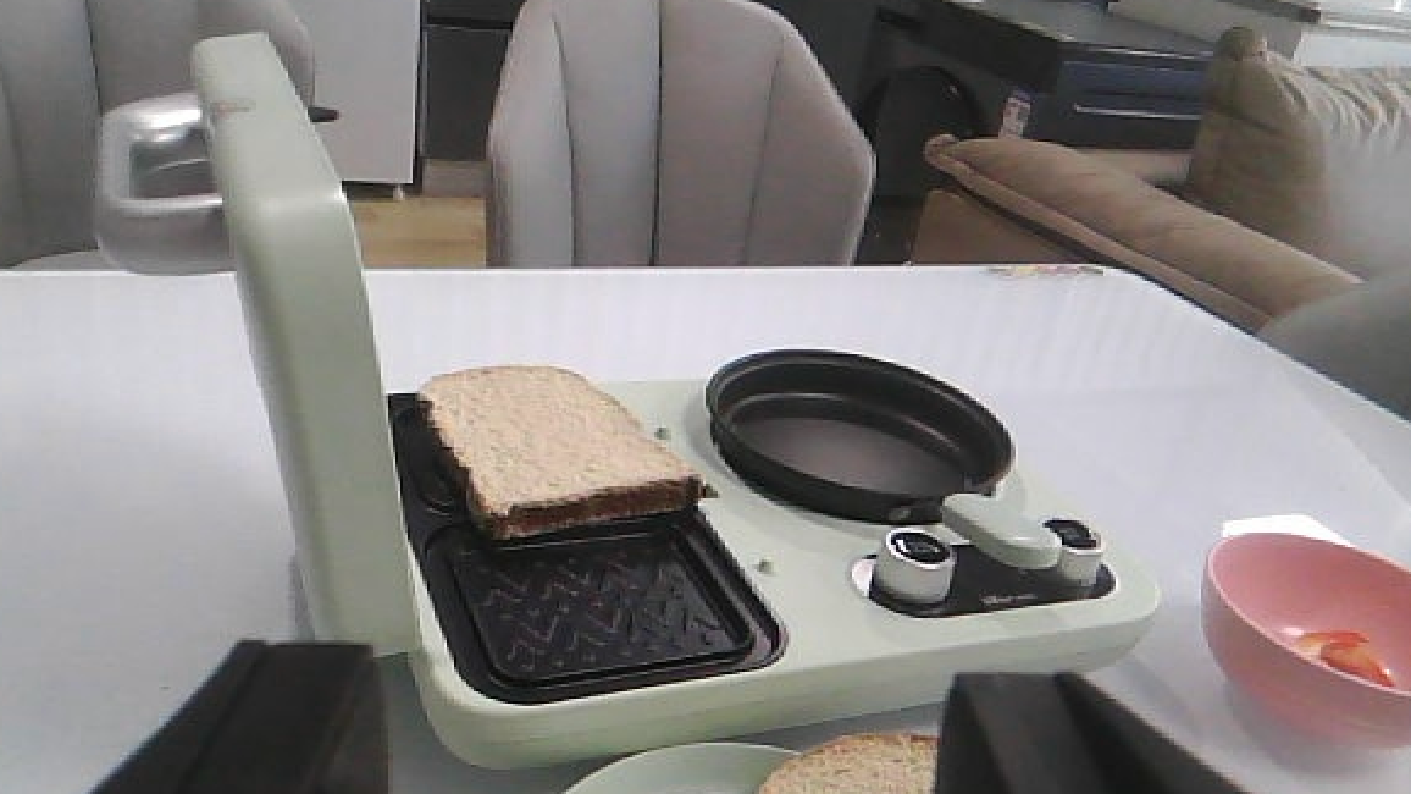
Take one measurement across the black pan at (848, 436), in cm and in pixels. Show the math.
Physical size ≈ 15.8 cm
Opposite edges: (706, 399), (1004, 474)
Size in pixels = √((1004 − 706)² + (474 − 399)²) = 307 px
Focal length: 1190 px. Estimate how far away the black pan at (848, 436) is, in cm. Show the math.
Depth = focal length × physical size / size in pixels = 1190 × 15.8 / 307 = 61.2 cm
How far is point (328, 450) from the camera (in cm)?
34.6
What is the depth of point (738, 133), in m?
1.482
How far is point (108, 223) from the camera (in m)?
0.354
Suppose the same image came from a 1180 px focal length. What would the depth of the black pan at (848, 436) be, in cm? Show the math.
Depth = focal length × physical size / size in pixels = 1180 × 15.8 / 307 = 60.7 cm
